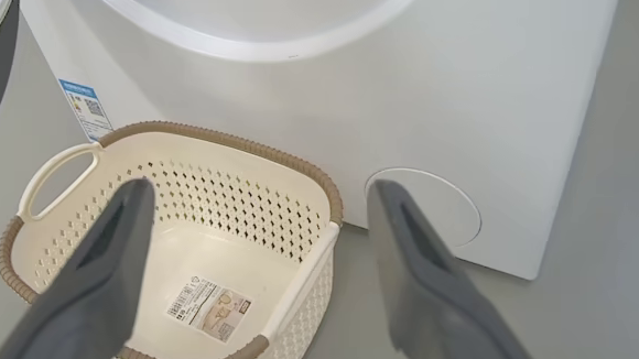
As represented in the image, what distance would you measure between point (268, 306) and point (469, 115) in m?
0.26

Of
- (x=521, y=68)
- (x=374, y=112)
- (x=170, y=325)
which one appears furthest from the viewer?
(x=170, y=325)

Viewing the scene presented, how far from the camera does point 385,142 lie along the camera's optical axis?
45.7 cm

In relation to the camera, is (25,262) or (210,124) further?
(210,124)

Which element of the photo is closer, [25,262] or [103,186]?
[25,262]

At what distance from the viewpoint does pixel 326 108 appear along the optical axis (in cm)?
45.7

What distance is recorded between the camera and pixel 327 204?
45.5 centimetres

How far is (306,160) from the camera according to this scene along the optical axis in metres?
0.52

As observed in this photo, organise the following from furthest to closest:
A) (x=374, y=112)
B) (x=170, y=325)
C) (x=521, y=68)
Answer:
(x=170, y=325), (x=374, y=112), (x=521, y=68)

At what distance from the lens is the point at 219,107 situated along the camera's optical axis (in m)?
0.52

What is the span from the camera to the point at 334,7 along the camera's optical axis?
39.8 centimetres

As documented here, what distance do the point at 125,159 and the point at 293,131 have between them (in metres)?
0.19

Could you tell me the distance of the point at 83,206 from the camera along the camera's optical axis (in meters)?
0.52

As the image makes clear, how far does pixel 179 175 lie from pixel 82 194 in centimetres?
10.2

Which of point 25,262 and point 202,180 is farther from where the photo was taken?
point 202,180

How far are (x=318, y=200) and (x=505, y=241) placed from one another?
6.18 inches

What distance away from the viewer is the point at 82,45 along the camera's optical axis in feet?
1.78

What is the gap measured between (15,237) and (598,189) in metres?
0.57

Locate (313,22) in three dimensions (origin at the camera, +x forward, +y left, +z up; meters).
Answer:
(0.418, 0.005, 0.123)

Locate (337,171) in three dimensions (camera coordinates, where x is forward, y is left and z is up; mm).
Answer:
(513, -16, 8)

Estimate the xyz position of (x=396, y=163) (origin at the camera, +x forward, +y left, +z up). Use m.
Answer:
(0.471, -0.063, 0.014)

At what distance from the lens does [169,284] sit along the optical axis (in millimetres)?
555

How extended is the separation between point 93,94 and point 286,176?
28.0 cm
